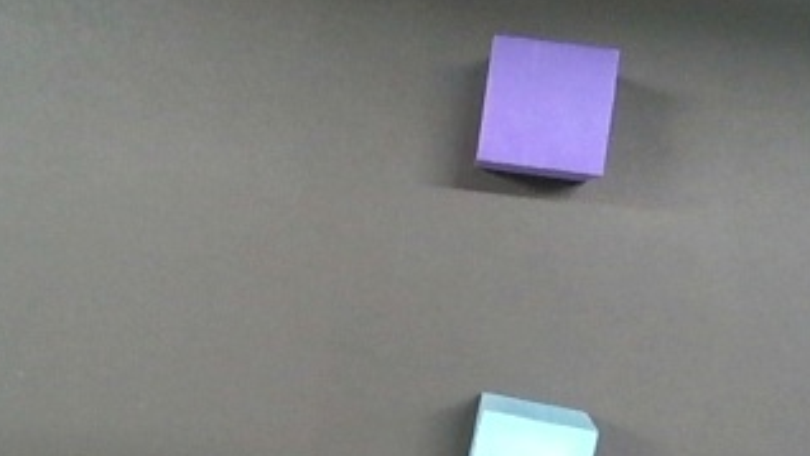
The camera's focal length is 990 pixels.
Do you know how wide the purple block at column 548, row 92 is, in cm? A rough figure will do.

6cm

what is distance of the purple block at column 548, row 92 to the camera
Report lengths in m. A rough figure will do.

0.46m

